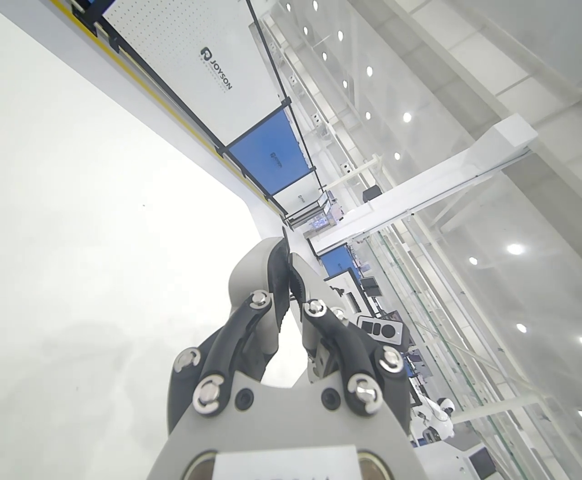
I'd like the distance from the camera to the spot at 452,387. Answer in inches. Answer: 181.9
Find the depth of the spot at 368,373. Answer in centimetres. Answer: 6.7
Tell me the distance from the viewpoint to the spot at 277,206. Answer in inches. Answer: 150.9
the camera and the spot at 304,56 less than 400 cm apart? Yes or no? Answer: No
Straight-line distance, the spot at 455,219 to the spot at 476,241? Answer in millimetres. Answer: 578
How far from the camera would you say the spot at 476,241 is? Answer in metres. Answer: 3.945
